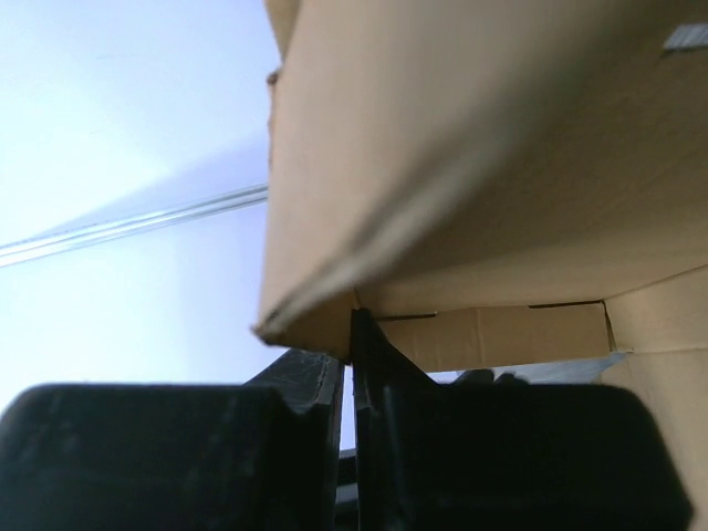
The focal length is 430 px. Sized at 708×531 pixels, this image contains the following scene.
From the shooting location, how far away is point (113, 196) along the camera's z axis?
848 mm

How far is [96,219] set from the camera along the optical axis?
909mm

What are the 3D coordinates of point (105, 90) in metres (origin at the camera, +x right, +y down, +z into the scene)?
(-0.357, -0.250, 0.612)

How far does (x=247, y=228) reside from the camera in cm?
91.4

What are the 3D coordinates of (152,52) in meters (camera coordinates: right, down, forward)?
(-0.272, -0.283, 0.572)

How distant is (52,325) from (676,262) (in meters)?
1.026

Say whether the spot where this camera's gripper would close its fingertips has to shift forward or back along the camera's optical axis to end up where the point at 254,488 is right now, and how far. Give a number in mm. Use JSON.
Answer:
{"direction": "back", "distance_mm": 108}

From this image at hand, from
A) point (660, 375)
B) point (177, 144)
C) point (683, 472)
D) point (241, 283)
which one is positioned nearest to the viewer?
point (683, 472)

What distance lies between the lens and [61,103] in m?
0.616

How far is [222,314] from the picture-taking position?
86.2 centimetres

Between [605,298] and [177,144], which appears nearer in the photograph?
[605,298]

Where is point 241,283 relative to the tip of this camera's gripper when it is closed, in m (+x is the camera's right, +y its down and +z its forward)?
(-0.228, 0.020, 0.729)

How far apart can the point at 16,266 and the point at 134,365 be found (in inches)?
14.20

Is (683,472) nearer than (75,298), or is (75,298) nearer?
(683,472)

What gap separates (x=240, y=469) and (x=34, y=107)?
0.769 metres

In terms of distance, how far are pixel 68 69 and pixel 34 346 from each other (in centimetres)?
57.3

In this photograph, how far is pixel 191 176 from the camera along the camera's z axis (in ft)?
2.760

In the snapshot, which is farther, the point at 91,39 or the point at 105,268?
the point at 105,268

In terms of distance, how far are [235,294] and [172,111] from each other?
0.363 meters

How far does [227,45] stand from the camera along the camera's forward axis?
58.7cm

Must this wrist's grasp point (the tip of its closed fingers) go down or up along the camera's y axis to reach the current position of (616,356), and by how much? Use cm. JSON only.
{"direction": "down", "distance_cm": 2.8}

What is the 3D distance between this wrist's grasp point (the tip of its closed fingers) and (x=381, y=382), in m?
0.067

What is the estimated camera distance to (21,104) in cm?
60.4

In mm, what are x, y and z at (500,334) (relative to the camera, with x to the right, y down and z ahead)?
(72, 35, 216)

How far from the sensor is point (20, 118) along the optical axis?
0.625m

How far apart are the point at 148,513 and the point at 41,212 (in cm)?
102.4

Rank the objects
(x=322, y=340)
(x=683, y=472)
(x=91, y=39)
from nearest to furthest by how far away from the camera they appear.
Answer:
1. (x=683, y=472)
2. (x=322, y=340)
3. (x=91, y=39)
